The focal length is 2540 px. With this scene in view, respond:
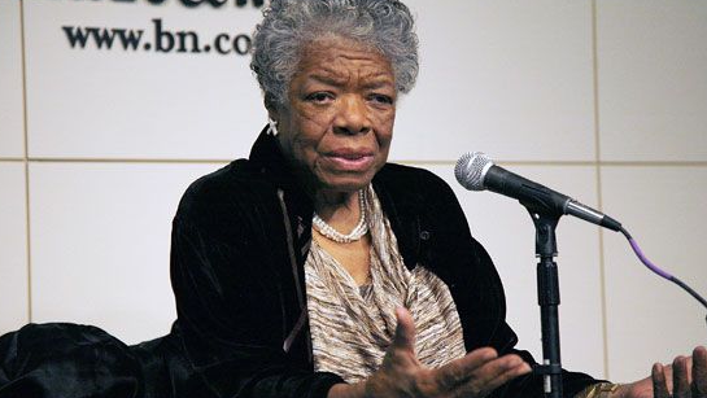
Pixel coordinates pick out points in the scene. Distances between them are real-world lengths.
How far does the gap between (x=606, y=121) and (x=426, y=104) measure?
2.59 ft

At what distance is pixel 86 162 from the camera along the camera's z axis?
7.89m

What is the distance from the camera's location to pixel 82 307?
7.86 meters

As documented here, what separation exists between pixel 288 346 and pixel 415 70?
702 mm

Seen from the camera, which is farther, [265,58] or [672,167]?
[672,167]

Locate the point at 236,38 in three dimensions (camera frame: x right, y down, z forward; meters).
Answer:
(-0.38, -0.52, 8.24)

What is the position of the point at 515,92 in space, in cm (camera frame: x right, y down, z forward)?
(57, -38, 896)

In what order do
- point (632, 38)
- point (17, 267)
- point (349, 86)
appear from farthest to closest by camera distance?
point (632, 38) > point (17, 267) > point (349, 86)

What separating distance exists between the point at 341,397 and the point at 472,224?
4.48 metres

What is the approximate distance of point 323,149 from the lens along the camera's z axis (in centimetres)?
509

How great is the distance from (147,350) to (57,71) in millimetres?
2400

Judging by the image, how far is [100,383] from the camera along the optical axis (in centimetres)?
527

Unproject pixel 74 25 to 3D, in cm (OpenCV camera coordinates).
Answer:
(-86, -54, 783)

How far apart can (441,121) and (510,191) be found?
440 cm

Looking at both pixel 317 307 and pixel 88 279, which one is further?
pixel 88 279

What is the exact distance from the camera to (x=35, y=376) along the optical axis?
5210 mm

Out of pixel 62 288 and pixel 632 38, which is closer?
pixel 62 288

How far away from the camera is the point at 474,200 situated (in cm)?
882

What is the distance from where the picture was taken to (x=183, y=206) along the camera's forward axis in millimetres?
5068

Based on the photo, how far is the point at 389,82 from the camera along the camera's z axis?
5155 millimetres

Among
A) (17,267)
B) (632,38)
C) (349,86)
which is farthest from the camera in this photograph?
(632,38)

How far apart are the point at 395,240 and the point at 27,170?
2.52m

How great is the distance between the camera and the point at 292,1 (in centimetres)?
515
